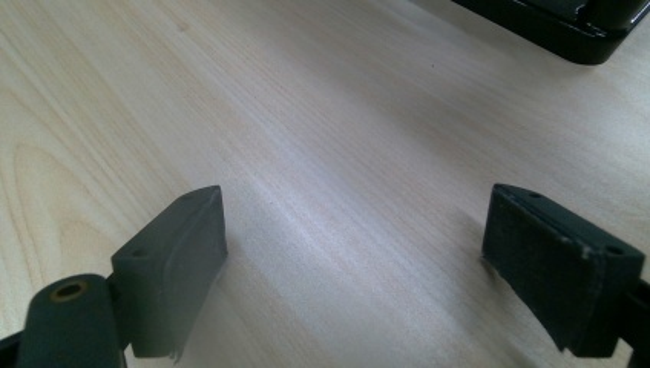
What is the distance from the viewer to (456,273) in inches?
3.89

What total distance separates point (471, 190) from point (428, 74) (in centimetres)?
5.5

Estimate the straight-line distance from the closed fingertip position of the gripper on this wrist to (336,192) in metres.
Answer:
0.006

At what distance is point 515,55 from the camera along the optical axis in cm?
14.2

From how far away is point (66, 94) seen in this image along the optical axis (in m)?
0.136

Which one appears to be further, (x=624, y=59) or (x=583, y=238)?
(x=624, y=59)

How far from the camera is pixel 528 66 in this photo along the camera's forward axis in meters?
0.139

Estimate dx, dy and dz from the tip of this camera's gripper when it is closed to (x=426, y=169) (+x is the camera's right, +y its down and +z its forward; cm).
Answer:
(2.7, -1.1, 0.4)

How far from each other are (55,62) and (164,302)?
0.145 meters

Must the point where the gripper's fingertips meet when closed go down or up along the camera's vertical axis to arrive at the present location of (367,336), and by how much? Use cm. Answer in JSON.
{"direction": "down", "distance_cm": 3.5}

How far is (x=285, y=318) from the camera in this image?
94 millimetres

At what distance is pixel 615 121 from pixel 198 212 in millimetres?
150

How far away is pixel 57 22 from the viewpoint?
16.0 centimetres

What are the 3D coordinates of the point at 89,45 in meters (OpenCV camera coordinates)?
(-0.107, -0.063, 0.151)

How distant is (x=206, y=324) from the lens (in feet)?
0.306

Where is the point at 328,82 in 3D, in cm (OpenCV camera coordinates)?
(0.2, -4.2, 13.7)

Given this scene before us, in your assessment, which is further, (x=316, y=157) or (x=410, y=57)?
(x=410, y=57)

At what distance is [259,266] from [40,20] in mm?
168

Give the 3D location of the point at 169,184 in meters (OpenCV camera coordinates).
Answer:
(-0.054, 0.000, 0.115)

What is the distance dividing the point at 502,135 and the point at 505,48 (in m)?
0.049

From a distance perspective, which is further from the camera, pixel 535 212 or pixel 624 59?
pixel 624 59

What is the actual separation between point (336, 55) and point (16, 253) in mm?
134

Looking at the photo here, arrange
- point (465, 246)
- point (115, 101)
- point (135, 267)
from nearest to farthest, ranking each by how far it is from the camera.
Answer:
point (135, 267) → point (465, 246) → point (115, 101)

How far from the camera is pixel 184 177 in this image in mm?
116

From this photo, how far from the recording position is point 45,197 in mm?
113

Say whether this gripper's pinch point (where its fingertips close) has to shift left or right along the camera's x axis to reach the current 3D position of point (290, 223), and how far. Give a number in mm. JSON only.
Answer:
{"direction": "left", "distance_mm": 20}

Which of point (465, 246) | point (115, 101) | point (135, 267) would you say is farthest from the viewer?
point (115, 101)
